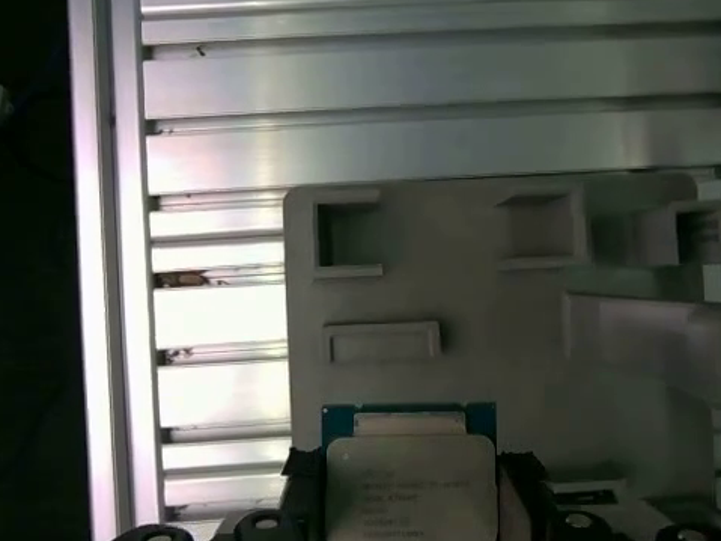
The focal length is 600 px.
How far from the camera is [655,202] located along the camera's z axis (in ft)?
1.01

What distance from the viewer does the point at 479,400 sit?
305 millimetres

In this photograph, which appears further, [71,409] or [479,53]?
[71,409]

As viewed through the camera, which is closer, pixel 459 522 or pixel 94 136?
pixel 459 522

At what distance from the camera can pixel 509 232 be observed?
305 mm

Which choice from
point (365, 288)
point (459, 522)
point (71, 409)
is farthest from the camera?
point (71, 409)

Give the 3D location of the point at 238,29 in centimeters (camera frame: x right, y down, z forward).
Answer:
(-6.4, -12.7, 30.9)

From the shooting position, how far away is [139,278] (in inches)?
12.16

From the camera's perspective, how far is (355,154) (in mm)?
309

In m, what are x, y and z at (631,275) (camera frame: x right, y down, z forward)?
(0.142, 0.002, 0.307)

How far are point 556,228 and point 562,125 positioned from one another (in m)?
0.06

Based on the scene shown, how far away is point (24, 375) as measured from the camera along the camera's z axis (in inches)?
44.34

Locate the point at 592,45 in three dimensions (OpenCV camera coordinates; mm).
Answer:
(125, -121, 311)

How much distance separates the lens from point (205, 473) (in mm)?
311

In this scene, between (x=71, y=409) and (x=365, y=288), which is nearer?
(x=365, y=288)

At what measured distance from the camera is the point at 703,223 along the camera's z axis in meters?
0.28

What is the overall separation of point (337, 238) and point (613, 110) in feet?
0.54

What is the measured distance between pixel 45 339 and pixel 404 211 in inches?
40.71

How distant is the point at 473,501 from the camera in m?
0.14

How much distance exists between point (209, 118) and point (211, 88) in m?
0.02

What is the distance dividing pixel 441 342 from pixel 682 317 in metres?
0.14

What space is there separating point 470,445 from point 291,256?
178 millimetres

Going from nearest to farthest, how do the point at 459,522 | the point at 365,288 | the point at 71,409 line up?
the point at 459,522
the point at 365,288
the point at 71,409
